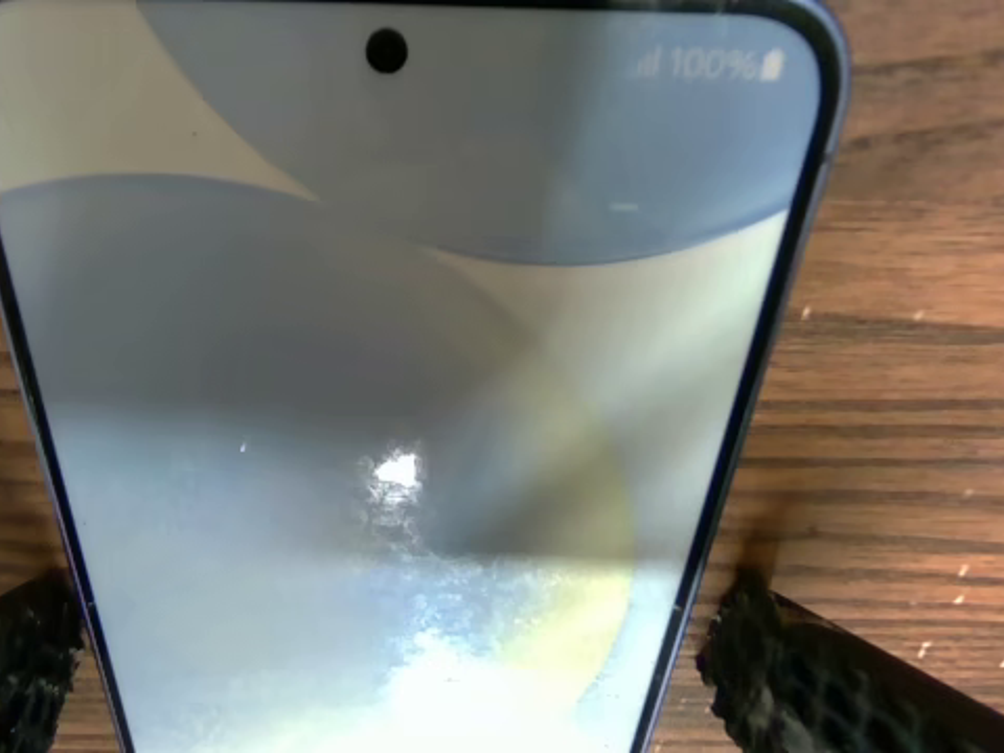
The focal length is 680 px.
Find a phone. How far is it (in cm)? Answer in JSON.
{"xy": [392, 233], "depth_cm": 6.6}
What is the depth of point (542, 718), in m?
0.10
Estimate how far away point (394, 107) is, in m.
0.06
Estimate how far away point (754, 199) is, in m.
0.07
